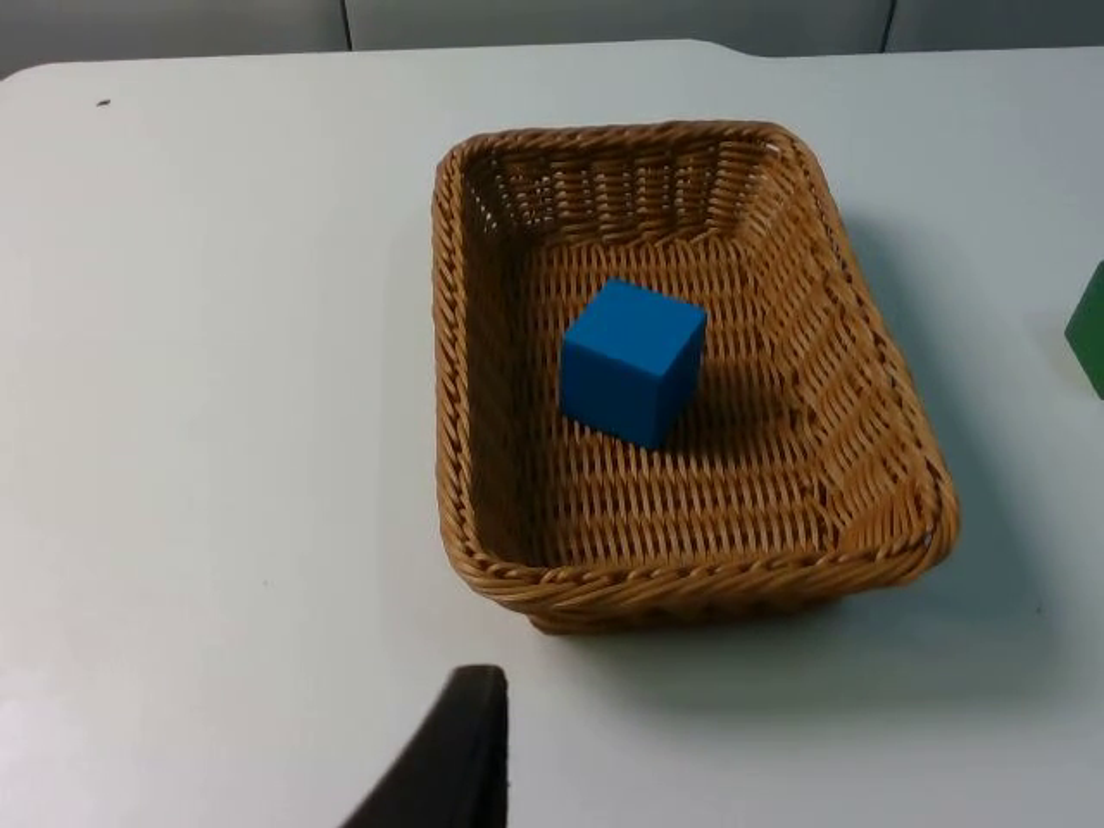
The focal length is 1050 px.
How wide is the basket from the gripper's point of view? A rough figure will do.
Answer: 20 cm
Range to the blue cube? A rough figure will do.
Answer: 47 cm
